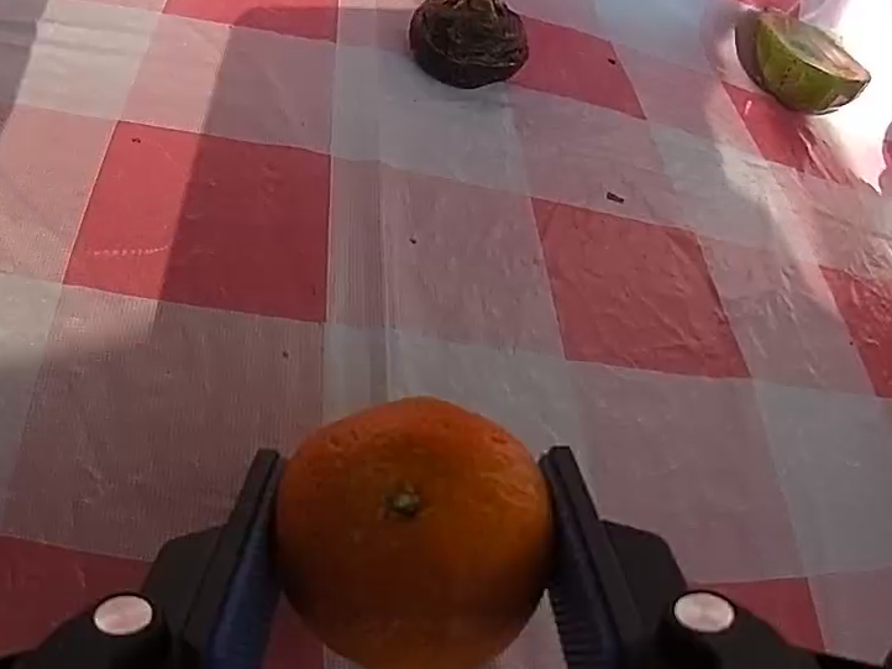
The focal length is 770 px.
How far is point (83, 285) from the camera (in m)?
0.15
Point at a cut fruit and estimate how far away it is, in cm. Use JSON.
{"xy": [795, 59], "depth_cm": 30.0}
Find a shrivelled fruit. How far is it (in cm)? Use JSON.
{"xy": [466, 37], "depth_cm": 23.0}
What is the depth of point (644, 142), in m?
0.26
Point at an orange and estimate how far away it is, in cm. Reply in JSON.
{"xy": [410, 511], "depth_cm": 9.3}
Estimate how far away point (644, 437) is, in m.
0.17
